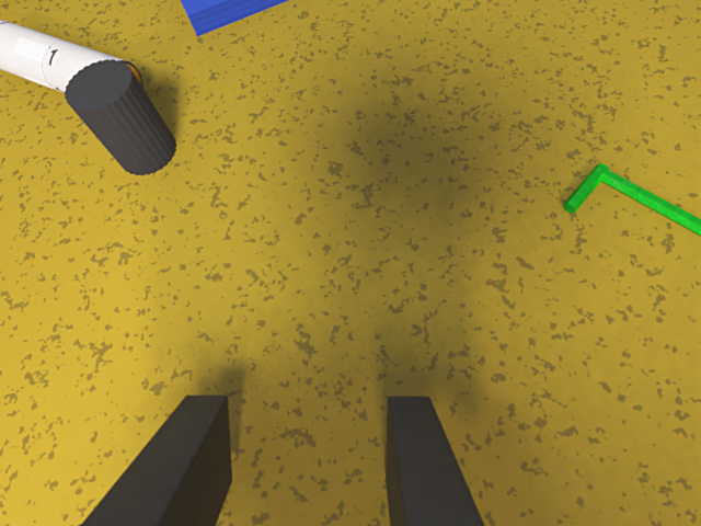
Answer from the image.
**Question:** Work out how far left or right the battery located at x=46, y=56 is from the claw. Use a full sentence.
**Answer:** For the fingers to line up with the battery located at x=46, y=56, the hand should shift 0.098 m to the left.

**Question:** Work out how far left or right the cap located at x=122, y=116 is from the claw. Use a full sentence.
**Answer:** For the fingers to line up with the cap located at x=122, y=116, the hand should shift 0.058 m to the left.

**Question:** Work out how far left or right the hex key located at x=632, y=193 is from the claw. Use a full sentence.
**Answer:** For the fingers to line up with the hex key located at x=632, y=193, the hand should shift 0.090 m to the right.

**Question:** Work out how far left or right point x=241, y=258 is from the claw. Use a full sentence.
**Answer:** For the fingers to line up with point x=241, y=258, the hand should shift 0.023 m to the left.

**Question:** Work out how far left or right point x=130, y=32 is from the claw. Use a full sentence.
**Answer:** For the fingers to line up with point x=130, y=32, the hand should shift 0.082 m to the left.

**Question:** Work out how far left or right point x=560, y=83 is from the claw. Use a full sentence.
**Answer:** For the fingers to line up with point x=560, y=83, the hand should shift 0.080 m to the right.

